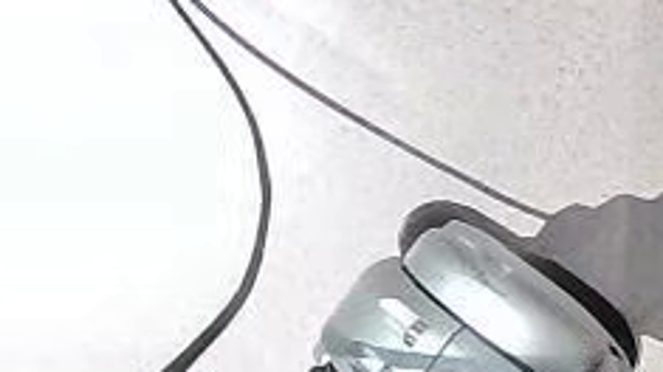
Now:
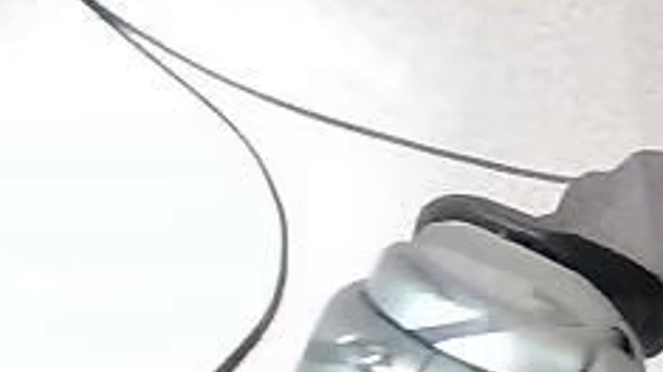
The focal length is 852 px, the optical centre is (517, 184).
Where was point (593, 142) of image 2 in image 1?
[577, 173]
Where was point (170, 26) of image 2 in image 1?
out of view
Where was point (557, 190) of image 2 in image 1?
[546, 215]
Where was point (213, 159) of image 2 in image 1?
[225, 119]
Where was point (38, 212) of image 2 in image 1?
[41, 136]
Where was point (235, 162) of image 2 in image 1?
[246, 126]
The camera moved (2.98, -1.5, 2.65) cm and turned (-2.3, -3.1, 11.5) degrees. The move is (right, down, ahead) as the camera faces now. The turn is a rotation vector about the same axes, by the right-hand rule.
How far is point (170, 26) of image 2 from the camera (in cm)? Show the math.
Match in image 1: out of view, so can't triangulate
Estimated depth: about 62.0 cm
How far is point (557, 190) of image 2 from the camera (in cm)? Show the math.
Match in image 1: (546, 215)
Lens distortion: small
Without the rotation = (546, 215) rotated by (2.3, 3.1, -11.5) degrees = (594, 170)
Disparity in x = 594 - 557 = 37 px
Pixels from centre = 594 - 517 = 77 px
Depth = (focal length * move right - pixels from centre * move ahead) / disparity = (852 * 2.98 - 77 * 2.65) / 37 = (2538.96 - 204.05) / 37 = 2334.91 / 37 = 63.1 cm
